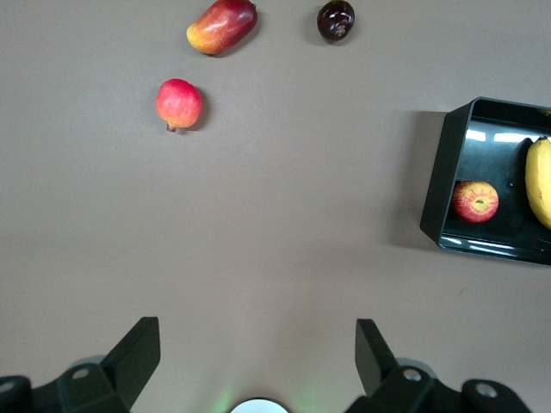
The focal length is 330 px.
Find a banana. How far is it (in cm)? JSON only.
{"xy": [538, 158], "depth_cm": 56.3}
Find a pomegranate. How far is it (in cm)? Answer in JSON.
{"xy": [178, 102], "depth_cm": 53.8}
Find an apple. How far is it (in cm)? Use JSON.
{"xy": [475, 200], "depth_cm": 55.5}
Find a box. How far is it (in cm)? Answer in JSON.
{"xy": [486, 137], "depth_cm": 60.1}
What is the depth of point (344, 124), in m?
0.604
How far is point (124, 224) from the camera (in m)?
0.648
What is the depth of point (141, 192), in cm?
63.6
